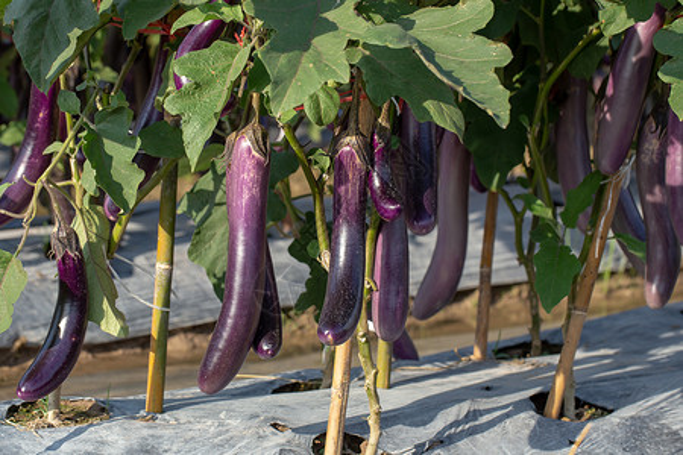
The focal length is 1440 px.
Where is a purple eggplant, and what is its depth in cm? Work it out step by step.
Pixel: (240, 258)
Edge pixels: (225, 385), (255, 119)
Apparent size = √((255 − 225)² + (385 − 119)²) = 268 px
Physical size ≈ 23.3 cm
Depth = focal length × physical size / apparent size = 1440 × 23.3 / 268 = 125.2 cm
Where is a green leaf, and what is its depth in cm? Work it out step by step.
Pixel: (99, 270)
Edge pixels: (85, 199), (111, 334)
Apparent size = √((111 − 85)² + (334 − 199)²) = 137 px
Physical size ≈ 13.0 cm
Depth = focal length × physical size / apparent size = 1440 × 13.0 / 137 = 136.6 cm
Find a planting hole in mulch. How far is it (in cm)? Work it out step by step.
Pixel: (64, 419)
Edge pixels: (5, 416), (108, 411)
Apparent size = √((108 − 5)² + (416 − 411)²) = 103 px
Physical size ≈ 11.1 cm
Depth = focal length × physical size / apparent size = 1440 × 11.1 / 103 = 155.2 cm
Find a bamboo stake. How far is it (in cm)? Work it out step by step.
Pixel: (161, 291)
Edge pixels: (152, 410), (176, 164)
Apparent size = √((176 − 152)² + (410 − 164)²) = 247 px
Physical size ≈ 25.9 cm
Depth = focal length × physical size / apparent size = 1440 × 25.9 / 247 = 151.0 cm
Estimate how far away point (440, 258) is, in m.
1.632
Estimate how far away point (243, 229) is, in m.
1.245
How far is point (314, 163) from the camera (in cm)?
133.3
